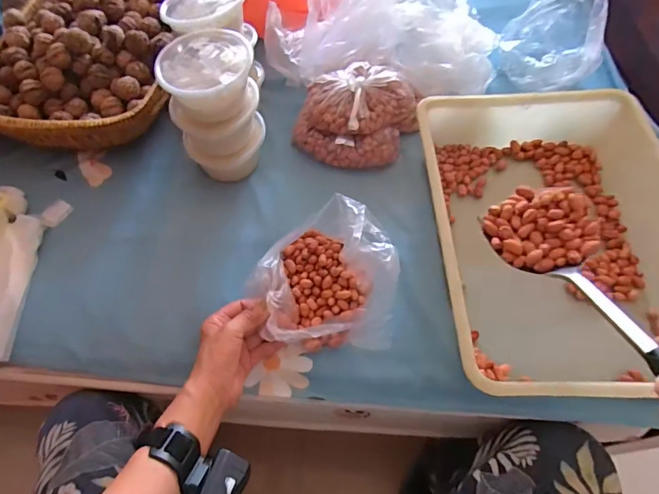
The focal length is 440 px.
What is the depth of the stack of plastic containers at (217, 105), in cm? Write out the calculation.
Edges: (200, 30), (225, 182)
Real size ≈ 21.2 cm
Size in pixels = sqrt((225 - 200)^2 + (182 - 30)^2) = 154 px
Depth = focal length * real size / size in pixels = 440 * 21.2 / 154 = 60.6 cm
